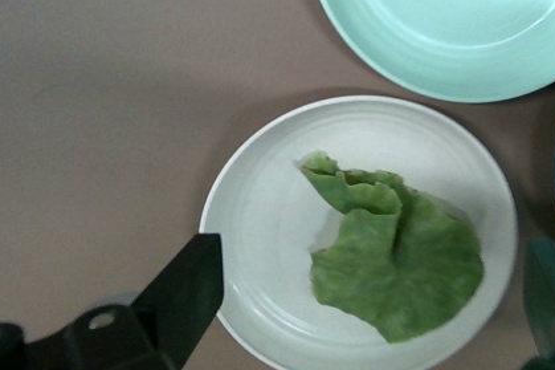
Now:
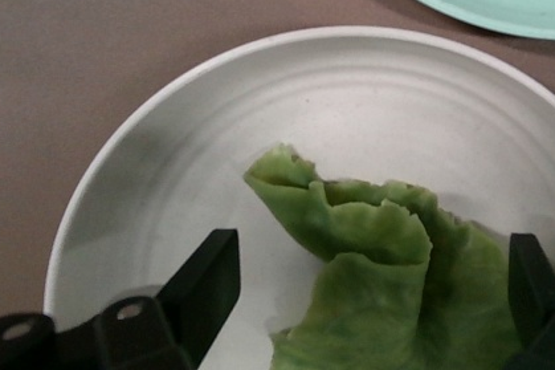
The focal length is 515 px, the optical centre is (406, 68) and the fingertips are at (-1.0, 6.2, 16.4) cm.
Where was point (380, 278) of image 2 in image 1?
[374, 221]
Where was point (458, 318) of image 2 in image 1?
[414, 242]
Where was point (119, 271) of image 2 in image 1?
[228, 218]
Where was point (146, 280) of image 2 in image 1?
[241, 223]
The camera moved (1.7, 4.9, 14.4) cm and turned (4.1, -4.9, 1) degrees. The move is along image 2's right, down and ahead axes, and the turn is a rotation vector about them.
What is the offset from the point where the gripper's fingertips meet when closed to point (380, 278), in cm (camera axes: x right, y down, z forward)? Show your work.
Same point in image 1: (374, 221)
Lens distortion: small
Corrected for the turn = (374, 221) rotated by (-4.1, 4.9, -1) degrees = (421, 262)
Disparity in x = 421 − 380 = 41 px
Pixels from centre = 421 − 406 = 15 px
Depth = (focal length × move right − pixels from centre × move ahead) ÷ disparity = (515 × 1.7 − 15 × 14.4) ÷ 41 = (875.5 − 216) ÷ 41 = 659.5 ÷ 41 = 16.1 cm
Right of the camera = (x − centre x) × depth ÷ focal length = (380 − 406) × 16.1 ÷ 515 = -0.8 cm
Down from the camera = (y − centre y) × depth ÷ focal length = (278 − 68) × 16.1 ÷ 515 = 6.6 cm
From the fingertips = (right, down, depth) − fingertips = (-0.8, 6.6, 16.1) − (-1.0, 6.2, 16.4) = (0.2, 0.4, -0.3) cm
Between the fingers? yes
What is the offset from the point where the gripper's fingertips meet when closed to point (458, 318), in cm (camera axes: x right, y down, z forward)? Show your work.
Same point in image 1: (414, 242)
Lens distortion: small
Corrected for the turn = (414, 242) rotated by (-4.1, 4.9, -1) degrees = (463, 285)
Disparity in y = 285 − 318 = -33 px
Pixels from centre = 285 − 68 = 217 px
Depth = (focal length × move down − pixels from centre × move ahead) ÷ disparity = (515 × 4.9 − 217 × 14.4) ÷ (-33) = (2523.5 − 3124.8) ÷ (-33) = -601.3 ÷ (-33) = 18.2 cm
Right of the camera = (x − centre x) × depth ÷ focal length = (458 − 406) × 18.2 ÷ 515 = 1.8 cm
Down from the camera = (y − centre y) × depth ÷ focal length = (318 − 68) × 18.2 ÷ 515 = 8.8 cm
From the fingertips = (right, down, depth) − fingertips = (1.8, 8.8, 18.2) − (-1.0, 6.2, 16.4) = (2.8, 2.6, 1.8) cm
Between the fingers? no
